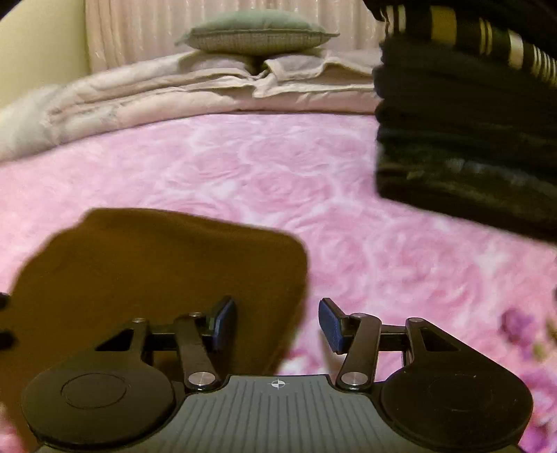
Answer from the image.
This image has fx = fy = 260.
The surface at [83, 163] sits 0.488 m from the camera.
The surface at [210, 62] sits 0.585 m from the camera.
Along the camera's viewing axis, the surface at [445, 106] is 0.257 m out.
